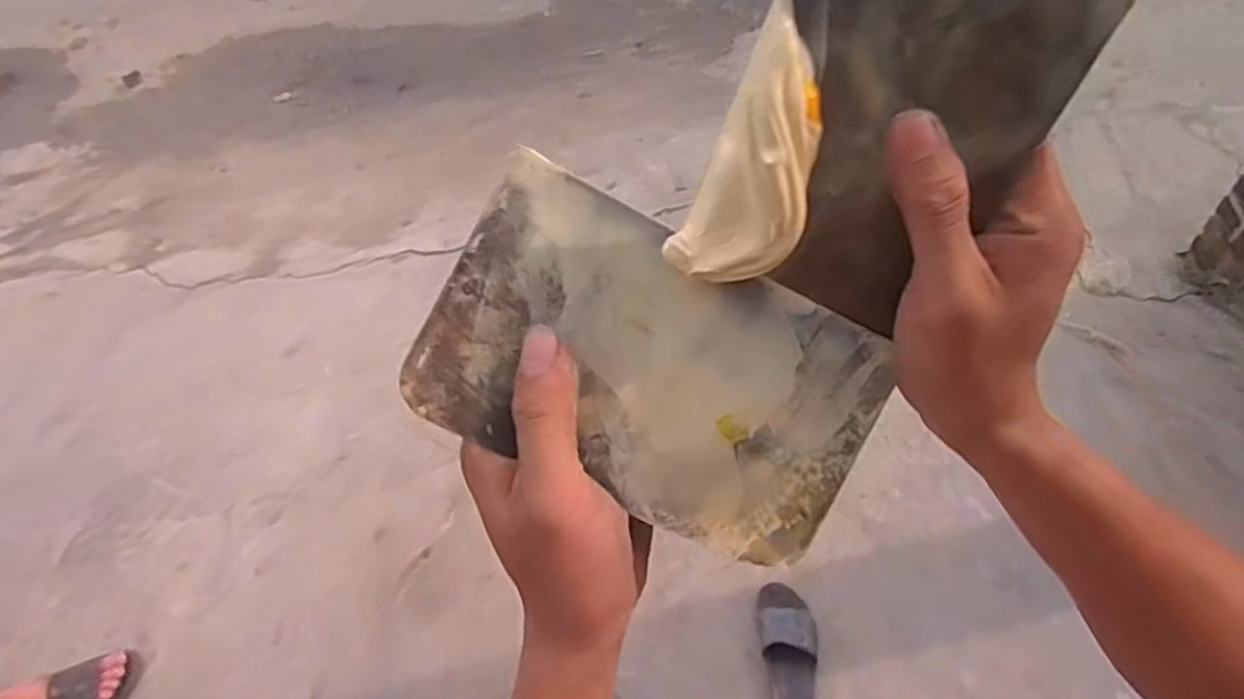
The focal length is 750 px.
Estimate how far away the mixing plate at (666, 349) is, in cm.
28.5
